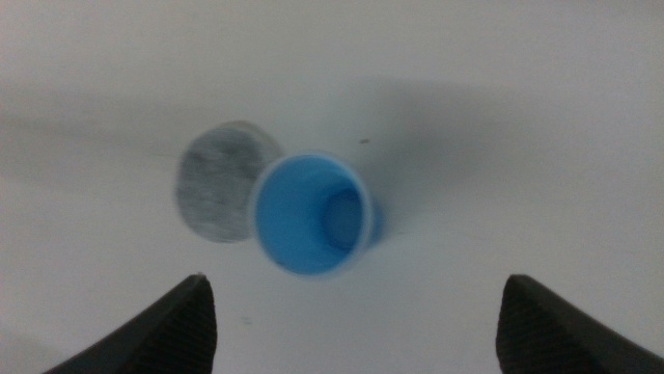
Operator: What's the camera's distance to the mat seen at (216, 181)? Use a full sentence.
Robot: In camera coordinates, the mat seen at (216, 181) has a depth of 34.6 centimetres.
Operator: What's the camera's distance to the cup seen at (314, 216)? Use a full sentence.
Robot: In camera coordinates, the cup seen at (314, 216) has a depth of 31.5 centimetres.
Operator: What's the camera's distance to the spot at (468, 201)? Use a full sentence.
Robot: In camera coordinates, the spot at (468, 201) has a depth of 29.9 centimetres.
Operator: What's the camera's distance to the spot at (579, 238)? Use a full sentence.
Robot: In camera coordinates, the spot at (579, 238) has a depth of 27.5 centimetres.
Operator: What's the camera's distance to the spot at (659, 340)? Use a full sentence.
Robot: In camera coordinates, the spot at (659, 340) has a depth of 25.6 centimetres.
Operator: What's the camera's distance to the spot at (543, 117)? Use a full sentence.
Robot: In camera coordinates, the spot at (543, 117) has a depth of 29.3 centimetres.
